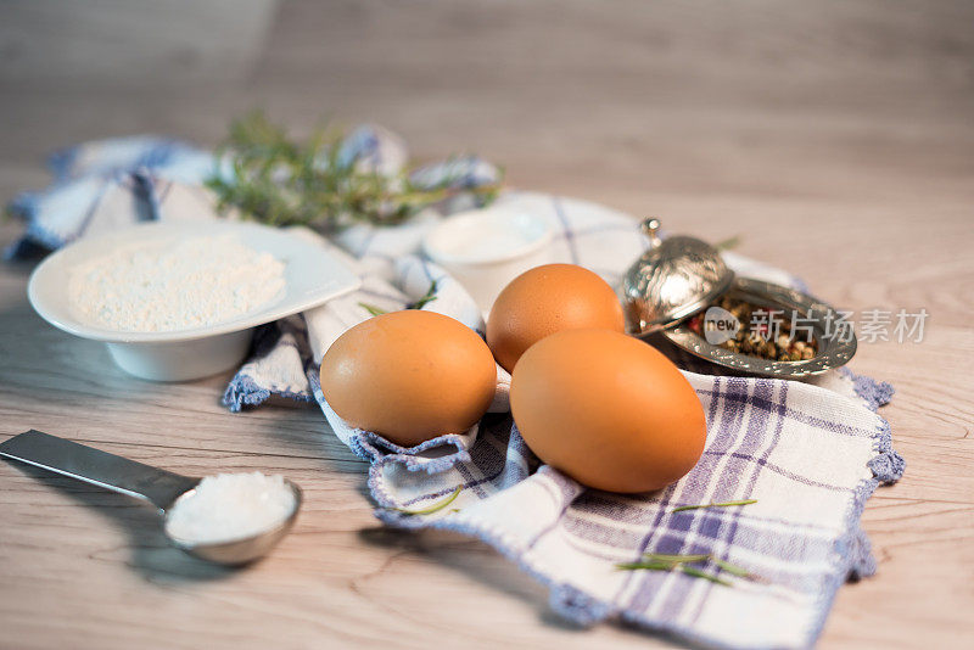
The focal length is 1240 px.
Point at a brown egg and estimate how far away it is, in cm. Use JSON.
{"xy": [608, 410], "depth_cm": 36.7}
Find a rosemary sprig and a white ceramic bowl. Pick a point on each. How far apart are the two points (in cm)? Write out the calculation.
Rosemary sprig: at (318, 180), depth ≈ 58.8 cm
White ceramic bowl: at (192, 342), depth ≈ 45.0 cm
Offset across the image ≈ 8.0 cm
Depth offset = 58.8 − 45.0 = 13.8 cm
Straight-line distance = √(offset across the image² + depth offset²) = √(8.0² + 13.8²) = 16.0 cm
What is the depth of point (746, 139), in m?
0.726
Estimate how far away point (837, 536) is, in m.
0.373
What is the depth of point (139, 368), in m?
0.462
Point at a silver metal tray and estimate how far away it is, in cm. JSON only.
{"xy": [785, 302], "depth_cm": 46.2}
